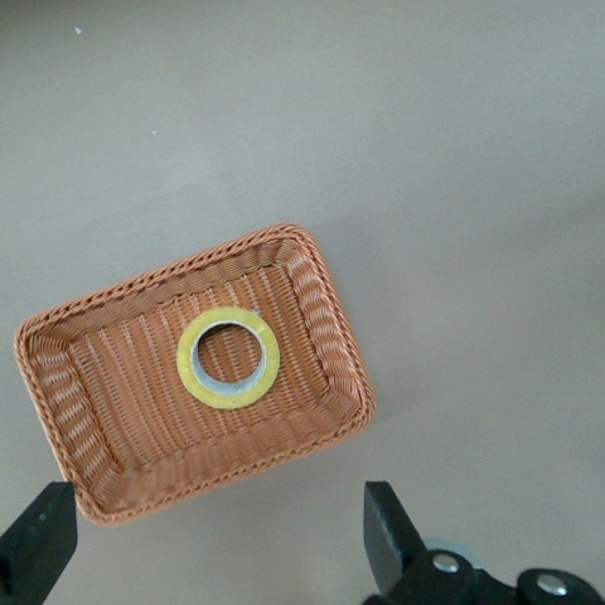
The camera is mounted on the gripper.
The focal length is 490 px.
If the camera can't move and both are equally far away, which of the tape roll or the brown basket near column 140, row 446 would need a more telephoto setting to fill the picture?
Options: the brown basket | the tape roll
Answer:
the tape roll
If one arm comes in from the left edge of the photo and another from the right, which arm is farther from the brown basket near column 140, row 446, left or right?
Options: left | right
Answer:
right
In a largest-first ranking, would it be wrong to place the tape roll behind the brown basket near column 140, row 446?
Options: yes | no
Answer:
no
